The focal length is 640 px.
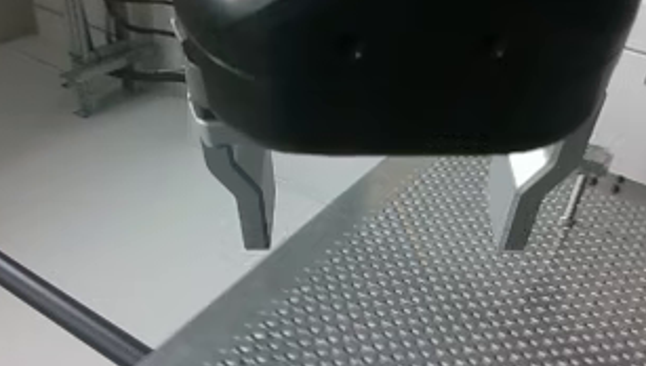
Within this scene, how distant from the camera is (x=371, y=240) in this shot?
0.736 m

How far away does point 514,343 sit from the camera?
620mm

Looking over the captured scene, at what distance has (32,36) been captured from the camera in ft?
8.206

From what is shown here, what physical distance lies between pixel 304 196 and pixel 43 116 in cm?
96.4

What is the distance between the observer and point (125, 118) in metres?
2.237

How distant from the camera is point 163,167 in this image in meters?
2.017

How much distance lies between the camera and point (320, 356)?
0.590m

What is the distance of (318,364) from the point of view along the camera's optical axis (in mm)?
582

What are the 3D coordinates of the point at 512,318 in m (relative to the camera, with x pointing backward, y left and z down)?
(-0.650, -0.195, 0.140)

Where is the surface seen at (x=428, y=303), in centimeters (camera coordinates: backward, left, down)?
(-65.8, -10.9, 12.6)

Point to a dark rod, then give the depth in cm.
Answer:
(11, 278), 68.9 cm

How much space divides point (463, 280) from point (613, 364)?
0.545 ft

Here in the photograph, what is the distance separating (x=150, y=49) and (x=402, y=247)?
6.039 ft

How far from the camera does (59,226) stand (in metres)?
1.739

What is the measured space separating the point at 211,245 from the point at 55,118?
85.4 centimetres

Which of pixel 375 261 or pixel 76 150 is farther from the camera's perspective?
pixel 76 150

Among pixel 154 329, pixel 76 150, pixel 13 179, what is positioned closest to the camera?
pixel 154 329

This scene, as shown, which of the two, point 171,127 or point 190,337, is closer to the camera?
point 190,337
